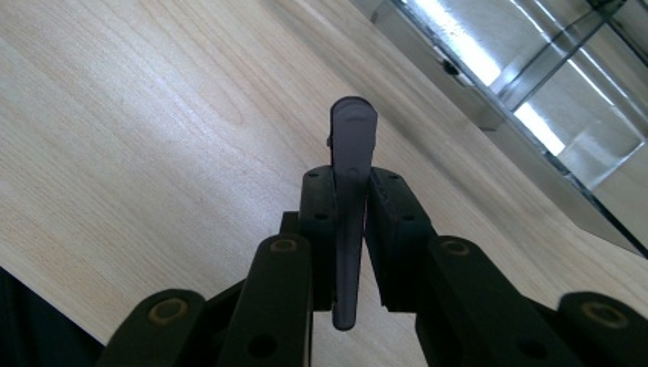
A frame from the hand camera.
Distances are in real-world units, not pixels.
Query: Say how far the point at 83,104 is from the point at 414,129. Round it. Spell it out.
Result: fifteen centimetres
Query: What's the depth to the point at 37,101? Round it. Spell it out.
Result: fifteen centimetres
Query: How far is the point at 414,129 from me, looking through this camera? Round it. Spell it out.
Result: fourteen centimetres
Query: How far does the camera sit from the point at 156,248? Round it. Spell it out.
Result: sixteen centimetres
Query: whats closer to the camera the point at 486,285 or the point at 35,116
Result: the point at 486,285
